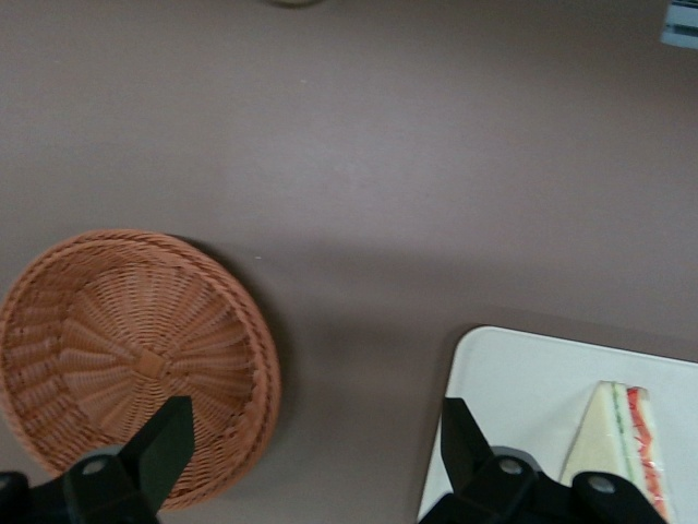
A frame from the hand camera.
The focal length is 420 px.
Q: Hey, is the basket seen at 122,321 within 0.7 m of your fingertips right now? Reply YES or NO.
A: YES.
